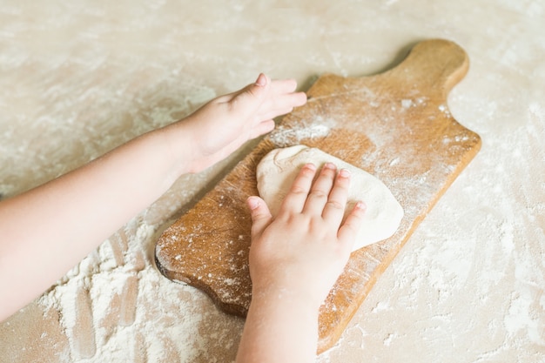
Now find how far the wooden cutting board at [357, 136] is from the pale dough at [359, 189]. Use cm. 7.6 cm
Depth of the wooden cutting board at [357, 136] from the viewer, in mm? 724 mm
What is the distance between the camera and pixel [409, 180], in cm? 68.7 cm
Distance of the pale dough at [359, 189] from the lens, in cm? 66.6 cm
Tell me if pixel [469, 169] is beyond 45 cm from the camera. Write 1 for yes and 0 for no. 1
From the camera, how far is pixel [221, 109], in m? 0.677 m
